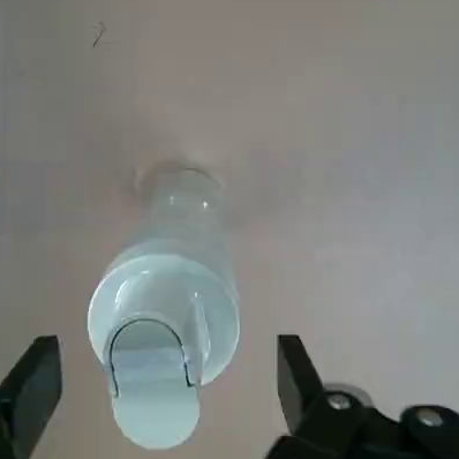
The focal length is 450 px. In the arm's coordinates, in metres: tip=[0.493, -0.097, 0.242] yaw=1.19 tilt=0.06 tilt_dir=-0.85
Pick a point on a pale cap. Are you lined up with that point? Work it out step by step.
Pale cap: at (158, 366)
Spot straight below the gripper: (171, 345)
Offset right in the picture ≈ -0.004 m
Offset up in the picture ≈ 0.001 m
Picture right, in the arm's axes = (cos(yaw), sin(yaw)) = (cos(1.19), sin(1.19)) = (0.372, 0.928)
Picture up, in the arm's axes = (-sin(yaw), cos(yaw)) = (-0.928, 0.372)
Move = offset right × picture right + offset up × picture up = -0.004 × (0.372, 0.928) + 0.001 × (-0.928, 0.372) = (-0.002, -0.003) m
New position = tip + move = (0.493, -0.097) + (-0.002, -0.003) = (0.491, -0.100) m
Distance to move = √((-0.002)² + (-0.003)²) = 0.004 m
Lined up (within 0.02 m)? 0.004 < 0.02, so yes
